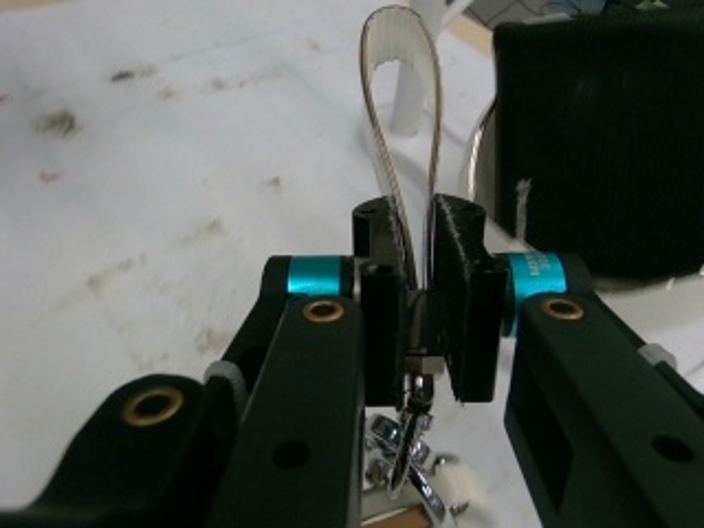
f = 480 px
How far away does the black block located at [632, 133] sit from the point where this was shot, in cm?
Depth: 18.7 centimeters.

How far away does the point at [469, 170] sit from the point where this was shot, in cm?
Depth: 21.2 centimeters.

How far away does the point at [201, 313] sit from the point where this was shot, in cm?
Depth: 24.5 centimeters.

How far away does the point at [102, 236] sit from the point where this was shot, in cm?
Depth: 27.4 centimeters.

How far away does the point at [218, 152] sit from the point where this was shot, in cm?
Depth: 32.4 centimeters.

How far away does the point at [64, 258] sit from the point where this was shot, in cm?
Depth: 26.3 centimeters.

